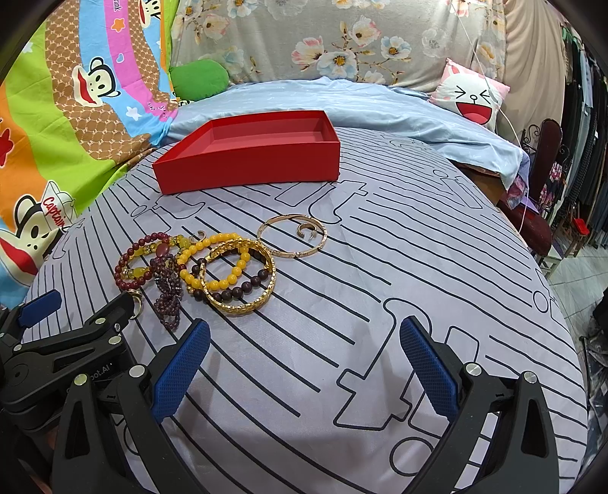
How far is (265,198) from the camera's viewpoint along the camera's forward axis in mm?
252

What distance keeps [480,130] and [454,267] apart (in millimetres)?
811

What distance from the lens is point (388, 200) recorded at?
247mm

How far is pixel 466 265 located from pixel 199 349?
21.3 cm

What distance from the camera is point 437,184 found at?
0.908ft

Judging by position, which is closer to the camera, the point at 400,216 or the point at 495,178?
the point at 400,216

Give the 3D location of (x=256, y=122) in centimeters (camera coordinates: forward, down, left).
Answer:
(41.1, -26.5, 9.8)

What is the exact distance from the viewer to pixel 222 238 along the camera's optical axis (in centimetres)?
20.5

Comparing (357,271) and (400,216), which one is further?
(400,216)

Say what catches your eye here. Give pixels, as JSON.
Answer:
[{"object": "orange bead bracelet", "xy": [216, 262]}, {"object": "thin gold bangle", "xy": [292, 236]}]

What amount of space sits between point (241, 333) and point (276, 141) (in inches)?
14.28

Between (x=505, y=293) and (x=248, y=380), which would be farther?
(x=505, y=293)

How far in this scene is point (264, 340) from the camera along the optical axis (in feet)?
0.458

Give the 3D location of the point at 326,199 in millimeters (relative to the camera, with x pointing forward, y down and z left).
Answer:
(249, -61, -23)

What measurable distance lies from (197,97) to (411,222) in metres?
1.202

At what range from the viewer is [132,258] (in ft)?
0.633

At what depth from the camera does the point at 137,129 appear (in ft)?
1.531

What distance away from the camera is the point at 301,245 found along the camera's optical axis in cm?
20.1
